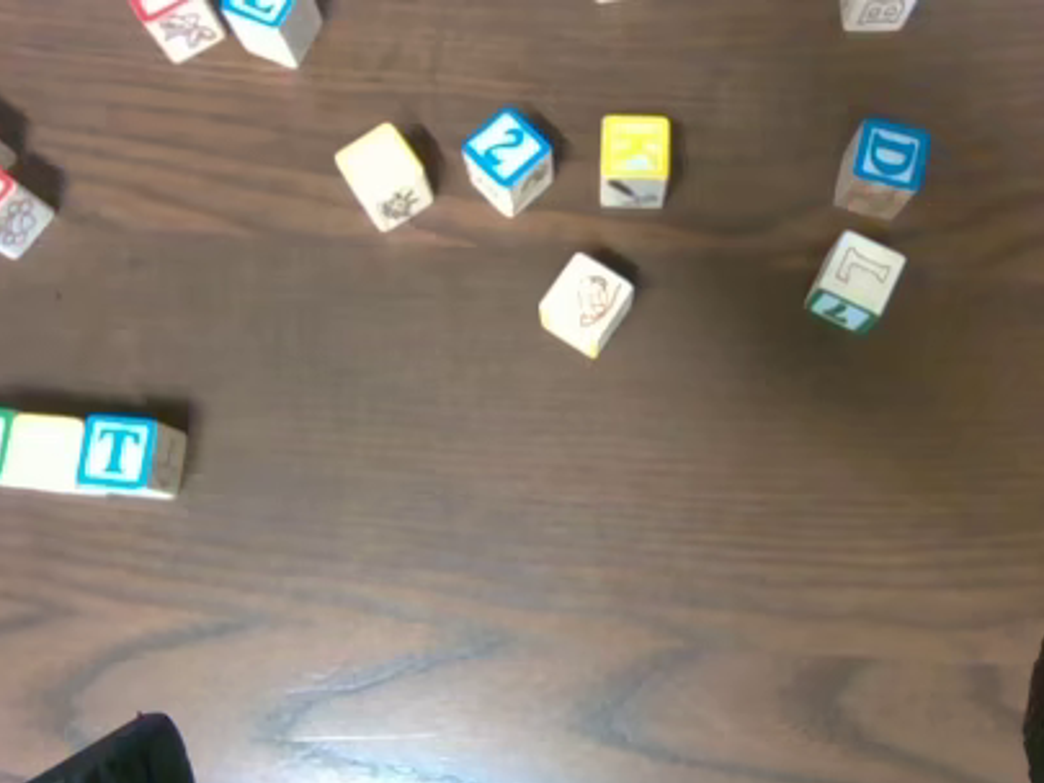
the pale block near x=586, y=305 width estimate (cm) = 3
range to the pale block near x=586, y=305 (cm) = 36
